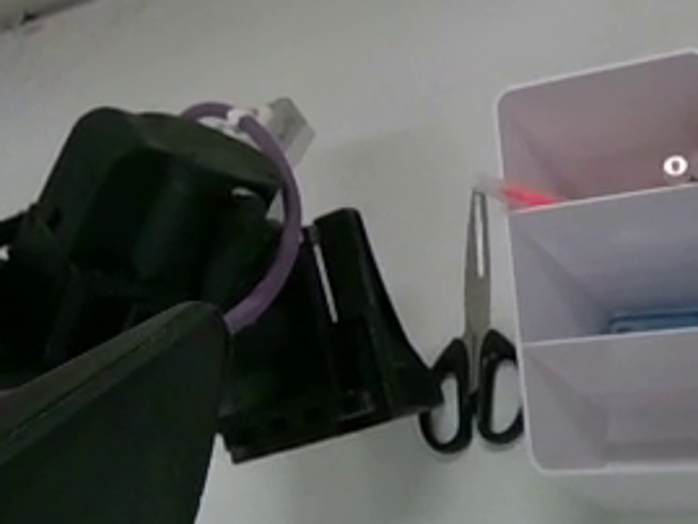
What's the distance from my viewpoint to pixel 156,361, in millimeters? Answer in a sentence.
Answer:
Seen from the camera, pixel 156,361 lies at a depth of 130 millimeters.
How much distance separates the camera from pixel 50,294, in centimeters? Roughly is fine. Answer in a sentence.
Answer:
From where the picture was taken, pixel 50,294 is about 37 centimeters away.
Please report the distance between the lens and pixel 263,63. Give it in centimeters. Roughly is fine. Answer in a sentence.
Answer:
Looking through the camera, pixel 263,63 is about 76 centimeters away.
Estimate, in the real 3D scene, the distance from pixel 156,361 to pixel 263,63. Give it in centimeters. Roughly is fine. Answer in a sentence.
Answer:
Measured point to point, pixel 156,361 and pixel 263,63 are 65 centimeters apart.
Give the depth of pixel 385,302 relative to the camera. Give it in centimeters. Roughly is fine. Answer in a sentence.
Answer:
The range from the camera to pixel 385,302 is 49 centimeters.
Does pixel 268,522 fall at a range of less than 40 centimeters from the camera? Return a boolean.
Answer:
false
